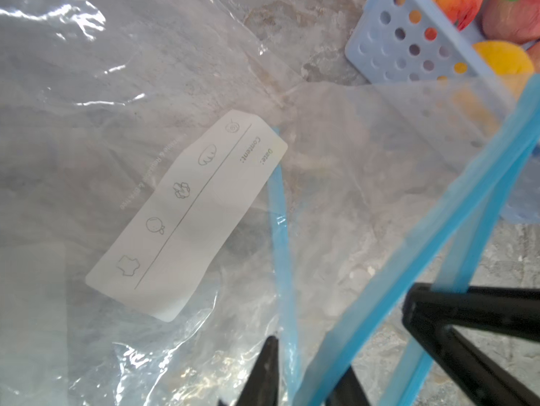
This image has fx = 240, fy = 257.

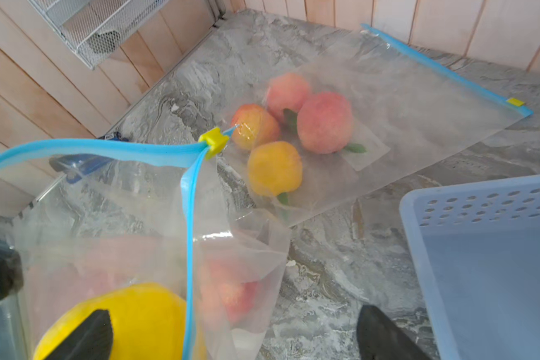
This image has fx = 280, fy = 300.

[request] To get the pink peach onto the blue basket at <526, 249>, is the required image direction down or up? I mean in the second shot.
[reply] Down
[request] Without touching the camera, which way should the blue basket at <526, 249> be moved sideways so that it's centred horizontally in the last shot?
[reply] Left
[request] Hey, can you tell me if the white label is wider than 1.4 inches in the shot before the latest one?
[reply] Yes
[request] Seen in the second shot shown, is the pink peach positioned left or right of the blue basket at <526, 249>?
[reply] Left
